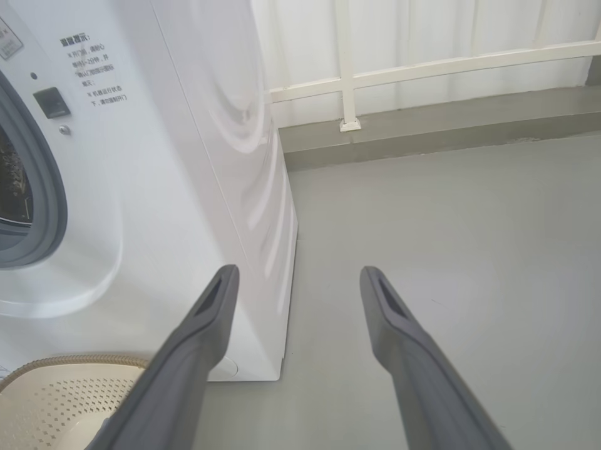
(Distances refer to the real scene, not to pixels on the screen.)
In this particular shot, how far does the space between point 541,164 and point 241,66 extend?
0.856 meters

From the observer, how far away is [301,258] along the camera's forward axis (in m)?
0.731

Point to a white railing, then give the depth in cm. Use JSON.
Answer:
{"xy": [454, 62], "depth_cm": 102.7}

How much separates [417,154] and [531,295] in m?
0.611

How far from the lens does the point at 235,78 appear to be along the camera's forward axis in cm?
40.5

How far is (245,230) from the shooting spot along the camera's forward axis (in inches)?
15.26

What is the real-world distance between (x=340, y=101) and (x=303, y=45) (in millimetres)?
220

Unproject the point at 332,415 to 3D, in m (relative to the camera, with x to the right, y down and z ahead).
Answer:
(0.047, 0.280, 0.432)

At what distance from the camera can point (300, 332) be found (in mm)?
562

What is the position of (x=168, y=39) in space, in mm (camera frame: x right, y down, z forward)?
(-104, -146, 251)

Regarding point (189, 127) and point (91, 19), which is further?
point (189, 127)

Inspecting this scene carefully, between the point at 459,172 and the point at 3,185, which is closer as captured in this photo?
the point at 3,185

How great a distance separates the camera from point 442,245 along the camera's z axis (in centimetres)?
68.1

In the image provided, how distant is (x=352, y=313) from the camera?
1.891ft

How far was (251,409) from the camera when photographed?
1.510ft

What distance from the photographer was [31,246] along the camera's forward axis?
345mm

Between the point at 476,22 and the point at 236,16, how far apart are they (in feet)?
2.867
